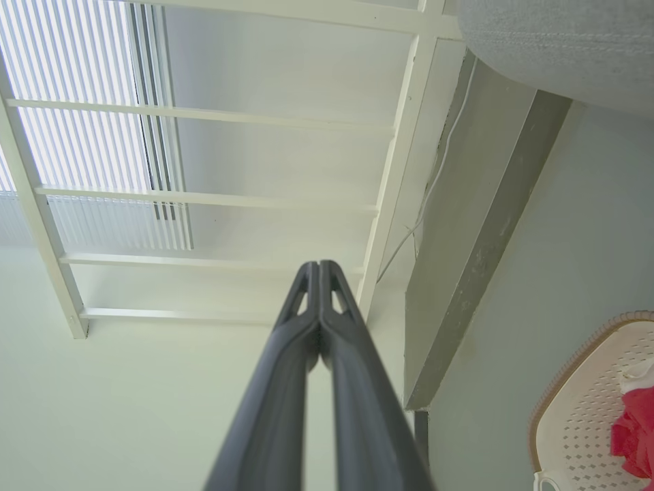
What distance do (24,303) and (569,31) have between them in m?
1.360

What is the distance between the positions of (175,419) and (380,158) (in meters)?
0.957

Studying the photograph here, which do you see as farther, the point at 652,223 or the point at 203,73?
the point at 203,73

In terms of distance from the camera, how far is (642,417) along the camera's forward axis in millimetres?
372

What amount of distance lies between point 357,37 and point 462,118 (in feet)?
1.051

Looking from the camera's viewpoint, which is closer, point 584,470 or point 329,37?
point 584,470

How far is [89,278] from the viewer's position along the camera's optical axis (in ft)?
3.198

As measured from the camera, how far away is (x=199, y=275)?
1.030 metres

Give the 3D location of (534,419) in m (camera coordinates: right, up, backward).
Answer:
(0.270, -0.227, -0.440)

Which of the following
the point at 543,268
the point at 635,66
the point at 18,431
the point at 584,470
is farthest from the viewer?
the point at 18,431

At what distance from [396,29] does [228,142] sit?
1.675 feet

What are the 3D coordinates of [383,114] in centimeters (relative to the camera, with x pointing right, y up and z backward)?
(15.2, 35.6, -91.1)

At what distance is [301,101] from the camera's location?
876mm

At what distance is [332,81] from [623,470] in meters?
0.909

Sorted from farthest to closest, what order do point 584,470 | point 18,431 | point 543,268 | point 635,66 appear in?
point 18,431 → point 543,268 → point 584,470 → point 635,66

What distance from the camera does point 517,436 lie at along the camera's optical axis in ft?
2.182

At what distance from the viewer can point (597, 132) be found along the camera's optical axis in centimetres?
52.7

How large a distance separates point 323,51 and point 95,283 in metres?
0.938

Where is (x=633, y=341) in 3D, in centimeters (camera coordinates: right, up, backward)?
(32.1, -10.1, -35.3)

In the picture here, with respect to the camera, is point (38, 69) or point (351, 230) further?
point (351, 230)

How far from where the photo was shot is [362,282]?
3.100 feet

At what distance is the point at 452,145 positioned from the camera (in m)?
0.845

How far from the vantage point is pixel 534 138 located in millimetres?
605
